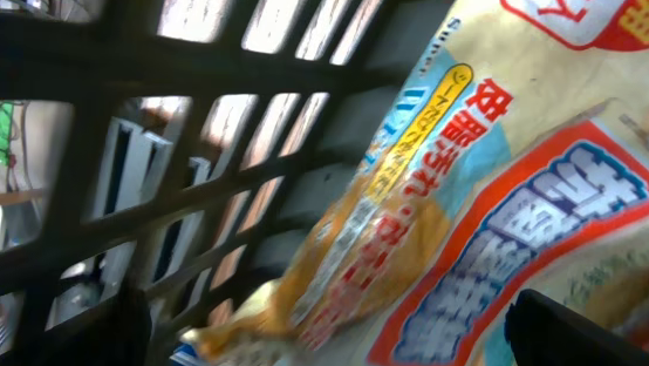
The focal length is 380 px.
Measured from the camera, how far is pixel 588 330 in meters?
0.071

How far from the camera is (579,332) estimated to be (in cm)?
7.1

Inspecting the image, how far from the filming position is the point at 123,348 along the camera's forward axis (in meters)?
0.090

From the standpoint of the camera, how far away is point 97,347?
0.081 m

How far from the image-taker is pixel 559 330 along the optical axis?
0.076 meters

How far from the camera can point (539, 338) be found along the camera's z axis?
83mm

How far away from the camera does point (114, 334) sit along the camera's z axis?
3.40 inches
